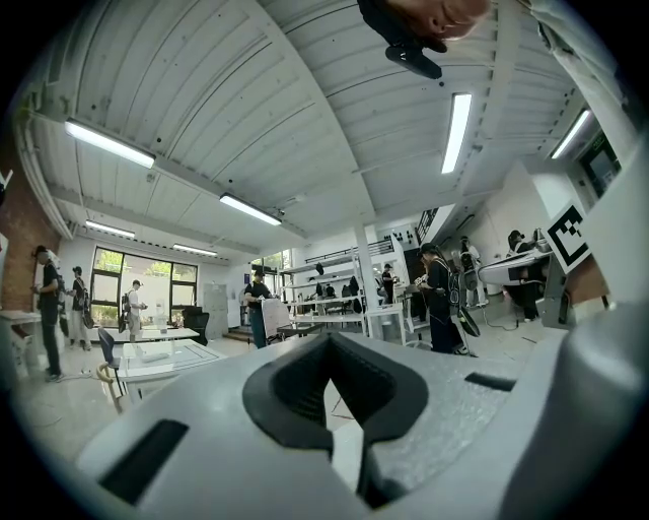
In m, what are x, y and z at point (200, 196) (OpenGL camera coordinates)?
(-2.166, 1.081, -2.080)

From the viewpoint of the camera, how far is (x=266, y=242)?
14.394 ft

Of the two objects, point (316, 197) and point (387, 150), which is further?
point (316, 197)

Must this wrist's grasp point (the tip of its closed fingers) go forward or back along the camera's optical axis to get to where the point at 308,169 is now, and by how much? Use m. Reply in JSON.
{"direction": "forward", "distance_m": 2.019}

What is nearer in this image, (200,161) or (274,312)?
(200,161)

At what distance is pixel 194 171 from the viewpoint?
1.616 m

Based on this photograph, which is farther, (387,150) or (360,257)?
(360,257)

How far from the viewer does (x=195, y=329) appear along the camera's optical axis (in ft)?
6.856

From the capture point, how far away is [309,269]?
362.9 centimetres

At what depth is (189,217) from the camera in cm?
250.4

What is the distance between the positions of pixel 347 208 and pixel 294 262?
2.419m

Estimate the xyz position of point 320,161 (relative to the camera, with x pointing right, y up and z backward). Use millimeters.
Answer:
(-86, 1437, -2034)

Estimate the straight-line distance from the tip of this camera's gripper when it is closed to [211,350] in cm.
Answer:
120.8

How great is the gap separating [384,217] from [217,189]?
3.483m

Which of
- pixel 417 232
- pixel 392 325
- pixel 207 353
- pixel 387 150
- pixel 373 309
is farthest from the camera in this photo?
pixel 417 232

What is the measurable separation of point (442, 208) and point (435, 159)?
238.9 cm

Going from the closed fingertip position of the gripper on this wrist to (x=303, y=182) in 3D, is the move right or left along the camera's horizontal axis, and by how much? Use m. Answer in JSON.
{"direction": "left", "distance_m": 0.394}

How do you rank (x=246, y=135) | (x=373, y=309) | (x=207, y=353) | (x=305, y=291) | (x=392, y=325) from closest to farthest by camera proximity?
(x=207, y=353) → (x=246, y=135) → (x=373, y=309) → (x=392, y=325) → (x=305, y=291)

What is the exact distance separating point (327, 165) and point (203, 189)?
1.882 m

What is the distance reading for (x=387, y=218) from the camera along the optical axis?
3.493 meters

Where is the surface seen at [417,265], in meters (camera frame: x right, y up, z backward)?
(3.074, -0.206, -4.773)

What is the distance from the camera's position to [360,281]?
3273 mm

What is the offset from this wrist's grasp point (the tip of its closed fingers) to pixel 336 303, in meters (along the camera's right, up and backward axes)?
(0.230, -1.058, -3.701)

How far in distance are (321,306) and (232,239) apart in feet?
9.890

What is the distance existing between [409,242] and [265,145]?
5091 mm

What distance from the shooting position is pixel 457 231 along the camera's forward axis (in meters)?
4.698

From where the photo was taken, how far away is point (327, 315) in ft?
12.080
